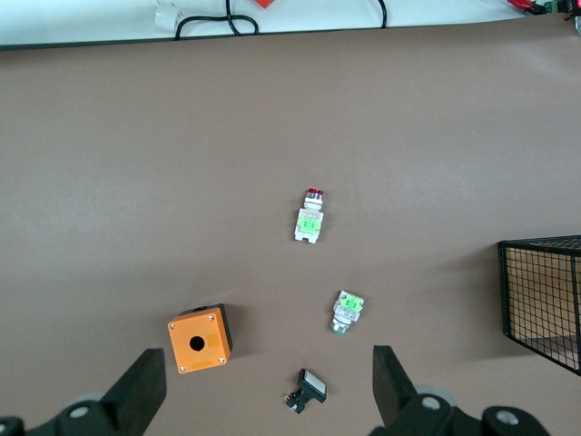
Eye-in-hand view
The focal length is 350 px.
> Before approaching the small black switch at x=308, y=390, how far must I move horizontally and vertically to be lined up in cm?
right by 3.3; down by 22.8
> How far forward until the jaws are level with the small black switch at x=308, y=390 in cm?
35.6
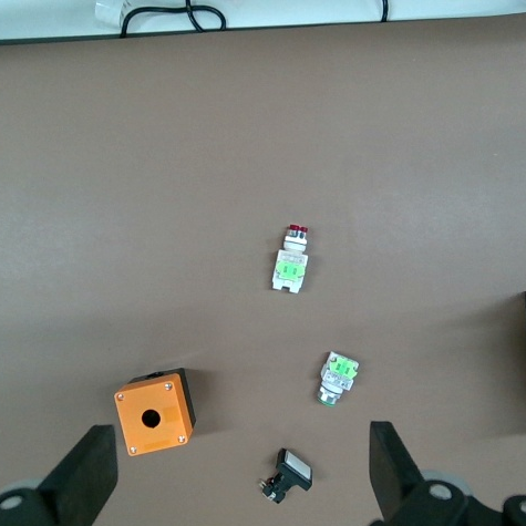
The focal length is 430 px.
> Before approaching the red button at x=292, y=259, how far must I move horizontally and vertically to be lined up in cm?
right by 3.5; up by 4.3
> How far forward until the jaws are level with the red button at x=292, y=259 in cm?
37.5
